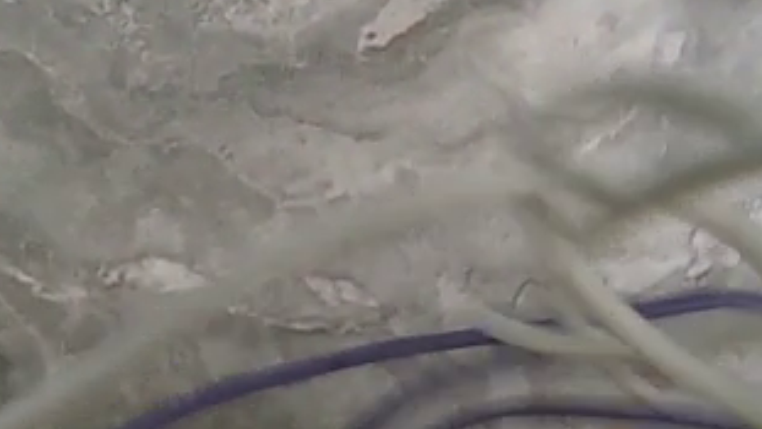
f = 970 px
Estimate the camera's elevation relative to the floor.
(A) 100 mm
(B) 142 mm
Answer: (A) 100 mm
